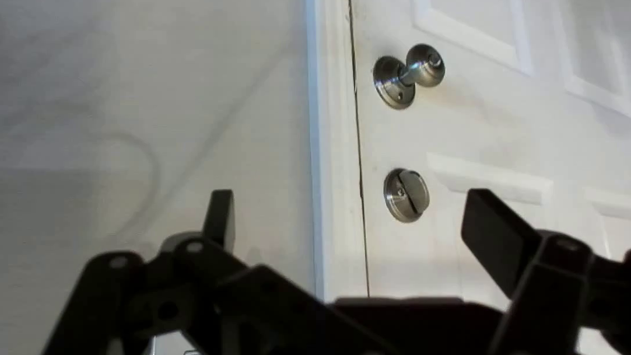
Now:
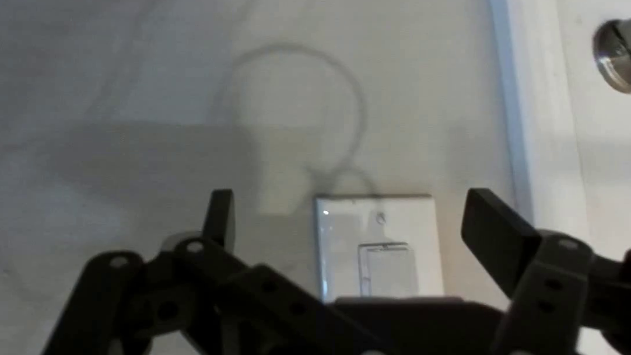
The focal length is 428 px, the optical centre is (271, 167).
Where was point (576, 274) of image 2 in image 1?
on the gripper
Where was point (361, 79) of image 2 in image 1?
[203, 211]
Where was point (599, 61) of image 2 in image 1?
[386, 197]
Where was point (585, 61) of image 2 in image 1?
[376, 197]
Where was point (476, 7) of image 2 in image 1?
[298, 156]
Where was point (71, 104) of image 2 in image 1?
out of view
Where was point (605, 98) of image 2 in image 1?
[388, 225]
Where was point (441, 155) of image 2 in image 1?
hidden
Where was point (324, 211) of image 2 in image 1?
hidden
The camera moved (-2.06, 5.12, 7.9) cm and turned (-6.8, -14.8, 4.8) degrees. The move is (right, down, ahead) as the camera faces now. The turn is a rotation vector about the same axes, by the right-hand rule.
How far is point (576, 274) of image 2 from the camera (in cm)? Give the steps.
In image 1: it moves with the camera, so can't triangulate
Depth ≈ 10.0 cm
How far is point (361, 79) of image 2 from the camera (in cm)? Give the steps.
In image 1: (203, 211)
Lens distortion: small
Without the rotation = (203, 211) rotated by (6.8, 14.8, -4.8) degrees = (316, 161)
Disparity in y = 161 - 79 = 82 px
Pixels from centre = 161 - 167 = -6 px
Depth = (focal length × move down - pixels from centre × move ahead) / disparity = (428 × 5.12 - (-6) × 7.9) / 82 = (2191.36 - (-47.4)) / 82 = 2238.76 / 82 = 27.3 cm
